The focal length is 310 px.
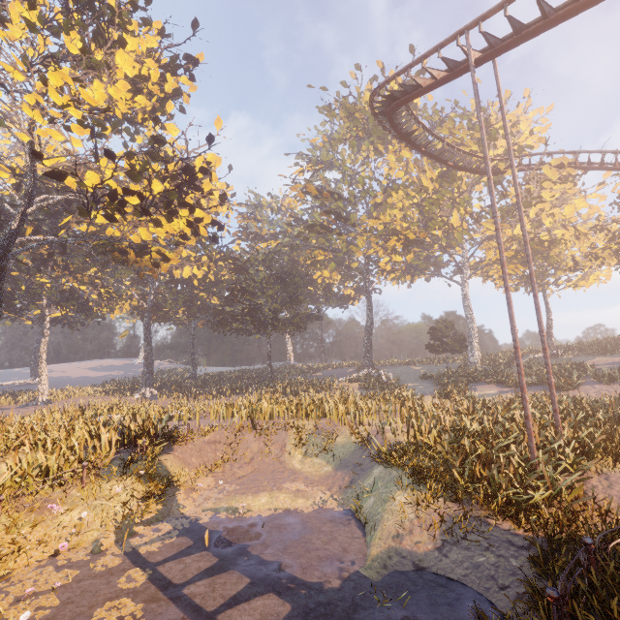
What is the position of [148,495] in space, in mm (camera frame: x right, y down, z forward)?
(-5317, 6115, 10219)

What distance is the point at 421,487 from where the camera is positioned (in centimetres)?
885

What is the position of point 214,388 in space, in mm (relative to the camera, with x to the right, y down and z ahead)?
(-11985, 9917, 38938)

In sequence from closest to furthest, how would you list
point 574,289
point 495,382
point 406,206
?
point 495,382
point 406,206
point 574,289

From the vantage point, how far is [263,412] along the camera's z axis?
17906 mm

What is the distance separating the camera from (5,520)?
26.7 ft

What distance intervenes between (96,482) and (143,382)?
1390 inches

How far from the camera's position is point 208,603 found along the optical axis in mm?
6137

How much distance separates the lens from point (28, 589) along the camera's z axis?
6.33 metres

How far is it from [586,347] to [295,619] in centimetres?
4551

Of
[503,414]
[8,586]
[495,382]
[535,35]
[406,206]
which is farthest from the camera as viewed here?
[406,206]

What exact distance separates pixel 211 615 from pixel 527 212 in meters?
42.2

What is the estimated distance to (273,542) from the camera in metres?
8.23

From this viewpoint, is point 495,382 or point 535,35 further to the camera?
point 495,382

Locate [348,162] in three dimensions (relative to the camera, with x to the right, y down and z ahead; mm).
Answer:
(5273, -20358, 42719)

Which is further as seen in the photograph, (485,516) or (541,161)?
(541,161)

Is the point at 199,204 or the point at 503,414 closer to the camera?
the point at 503,414

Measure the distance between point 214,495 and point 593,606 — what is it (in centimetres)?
1009

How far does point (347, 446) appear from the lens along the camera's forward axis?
13680 millimetres

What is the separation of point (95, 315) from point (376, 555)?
4508cm

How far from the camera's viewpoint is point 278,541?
832cm

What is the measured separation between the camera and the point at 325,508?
10234 mm

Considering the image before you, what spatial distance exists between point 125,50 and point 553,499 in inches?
1301
